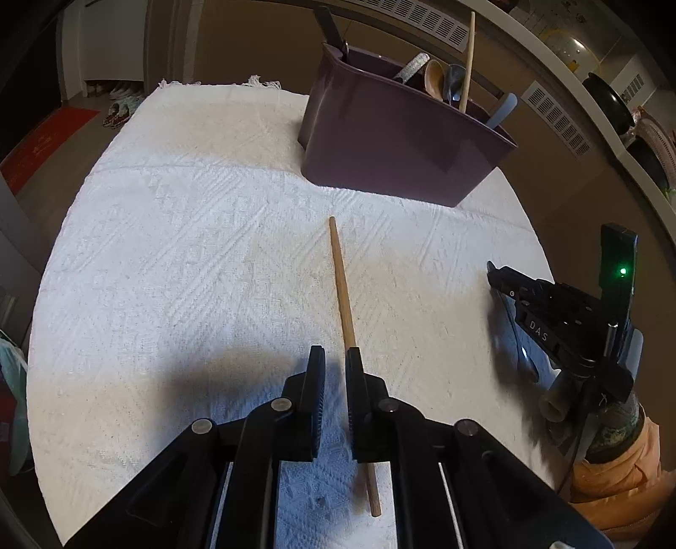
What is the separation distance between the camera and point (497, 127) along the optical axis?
7.56 inches

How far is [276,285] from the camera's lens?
15.8 cm

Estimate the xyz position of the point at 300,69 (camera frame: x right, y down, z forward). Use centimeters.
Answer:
(-9.4, -56.4, 49.3)

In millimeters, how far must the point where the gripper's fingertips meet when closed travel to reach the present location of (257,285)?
64

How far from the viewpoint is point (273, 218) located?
17.7cm

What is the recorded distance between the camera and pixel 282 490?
0.352 feet

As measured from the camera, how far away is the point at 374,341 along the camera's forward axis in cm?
16.4

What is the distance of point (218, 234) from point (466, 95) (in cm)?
26.2

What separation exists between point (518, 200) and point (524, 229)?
3.29 inches

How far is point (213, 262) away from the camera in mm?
149

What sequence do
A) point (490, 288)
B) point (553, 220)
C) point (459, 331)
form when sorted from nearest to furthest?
point (459, 331) → point (490, 288) → point (553, 220)

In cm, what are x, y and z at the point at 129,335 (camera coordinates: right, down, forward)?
(-11.9, 2.8, 11.3)

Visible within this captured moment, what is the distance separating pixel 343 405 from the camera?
0.140 meters

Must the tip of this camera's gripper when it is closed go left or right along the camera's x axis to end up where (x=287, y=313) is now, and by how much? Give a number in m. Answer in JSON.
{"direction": "left", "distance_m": 0.029}

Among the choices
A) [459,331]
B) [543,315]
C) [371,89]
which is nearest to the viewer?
[371,89]

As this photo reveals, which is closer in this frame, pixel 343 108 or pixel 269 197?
pixel 343 108

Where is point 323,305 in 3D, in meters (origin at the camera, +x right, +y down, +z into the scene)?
(-0.008, 0.011, 0.163)

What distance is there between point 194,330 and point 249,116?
8.77 inches

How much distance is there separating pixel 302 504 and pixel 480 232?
11.96 inches

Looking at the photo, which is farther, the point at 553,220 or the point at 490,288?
the point at 553,220

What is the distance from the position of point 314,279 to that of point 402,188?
125mm

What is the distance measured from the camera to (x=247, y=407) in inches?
4.84

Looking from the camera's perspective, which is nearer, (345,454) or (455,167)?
(345,454)

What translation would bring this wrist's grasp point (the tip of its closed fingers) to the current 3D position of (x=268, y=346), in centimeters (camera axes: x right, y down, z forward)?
(-3.8, -0.1, 1.0)

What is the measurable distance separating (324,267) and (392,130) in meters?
0.111

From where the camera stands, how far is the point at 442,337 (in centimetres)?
18.4

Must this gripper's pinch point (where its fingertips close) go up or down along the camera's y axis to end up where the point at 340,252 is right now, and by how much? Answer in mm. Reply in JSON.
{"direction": "up", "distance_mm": 59}
